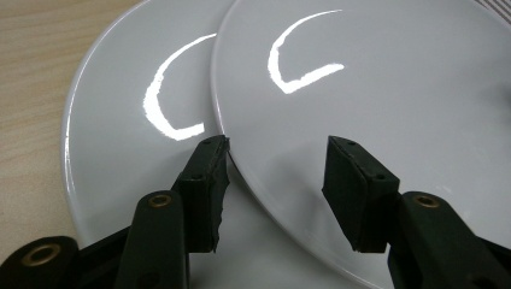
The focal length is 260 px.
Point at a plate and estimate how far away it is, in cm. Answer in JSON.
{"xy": [139, 117], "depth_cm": 10.2}
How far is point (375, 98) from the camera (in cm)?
15.5
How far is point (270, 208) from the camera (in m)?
0.094
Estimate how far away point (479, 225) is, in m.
0.114
